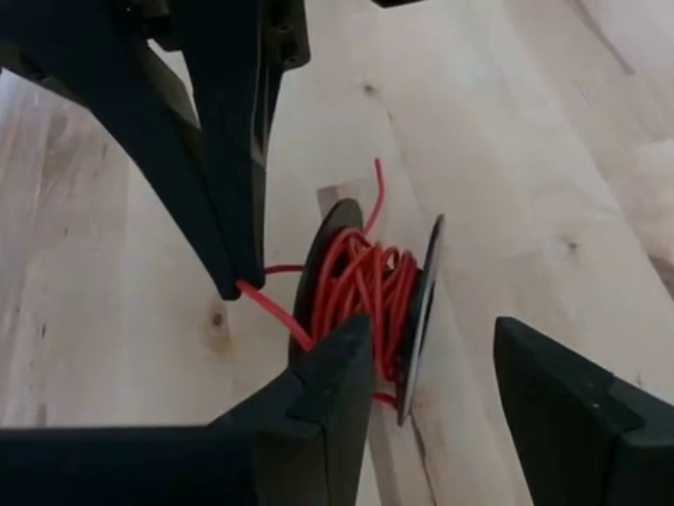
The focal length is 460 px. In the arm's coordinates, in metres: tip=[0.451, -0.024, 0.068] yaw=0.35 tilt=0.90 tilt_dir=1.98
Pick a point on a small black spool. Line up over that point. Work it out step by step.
Small black spool: at (414, 331)
Going straight down, the gripper lands at: (436, 402)
Offset right in the image ≈ -0.007 m
Offset up in the image ≈ 0.013 m
Image right, in the arm's axes = (cos(yaw), sin(yaw)) = (cos(0.35), sin(0.35)) = (0.939, 0.343)
Image up, in the arm's axes = (-sin(yaw), cos(yaw)) = (-0.343, 0.939)
Move = offset right × image right + offset up × image up = -0.007 × (0.939, 0.343) + 0.013 × (-0.343, 0.939) = (-0.011, 0.010) m
New position = tip + move = (0.451, -0.024) + (-0.011, 0.010) = (0.440, -0.014) m
Length of the move = √((-0.011)² + 0.010²) = 0.015 m
Lined up before the move (within 0.02 m)? 0.015 < 0.02, so yes
